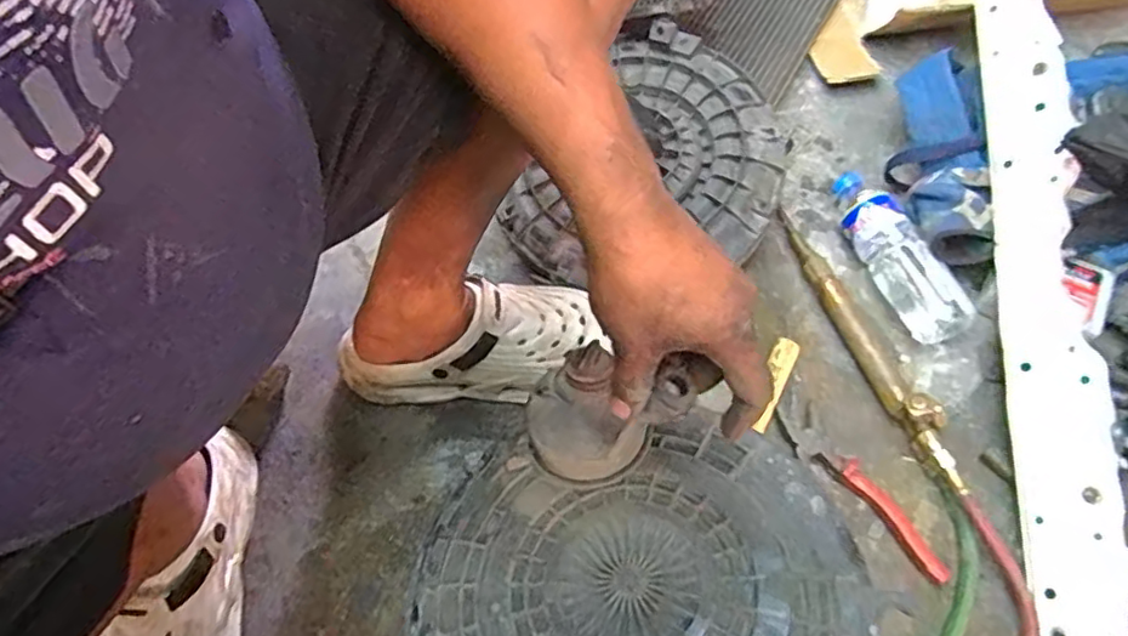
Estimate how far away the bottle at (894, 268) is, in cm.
77.2
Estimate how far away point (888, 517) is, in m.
0.636
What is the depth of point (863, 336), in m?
0.705
